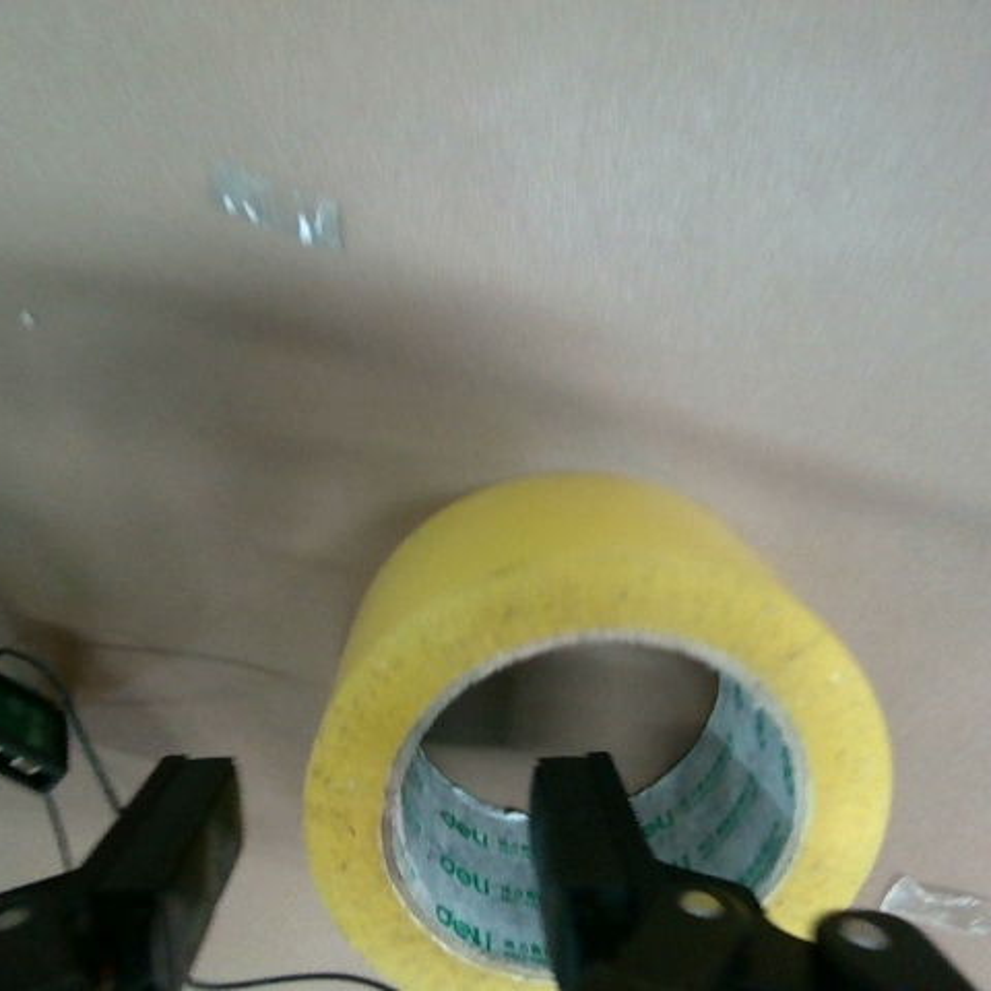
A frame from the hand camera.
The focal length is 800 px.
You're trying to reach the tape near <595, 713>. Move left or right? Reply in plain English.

For alignment with the tape near <595, 713>, the direction of travel is right.

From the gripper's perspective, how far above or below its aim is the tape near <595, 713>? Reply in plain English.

In the gripper frame, the vertical correction needed to align with the tape near <595, 713> is 0.7cm up.

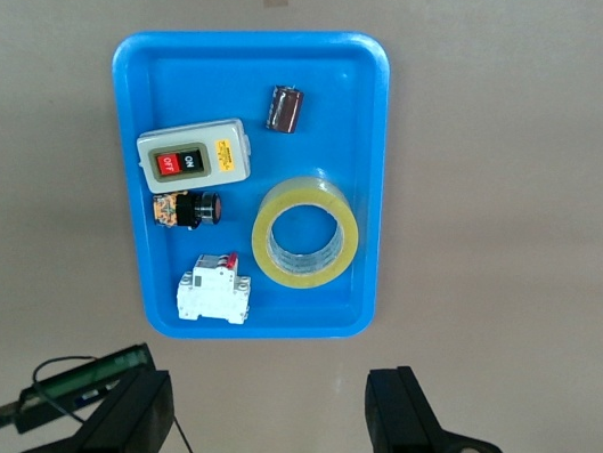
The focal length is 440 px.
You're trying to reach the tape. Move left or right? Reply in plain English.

For alignment with the tape, the direction of travel is right.

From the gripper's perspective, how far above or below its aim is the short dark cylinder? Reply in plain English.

In the gripper frame, the vertical correction needed to align with the short dark cylinder is 15.1cm up.

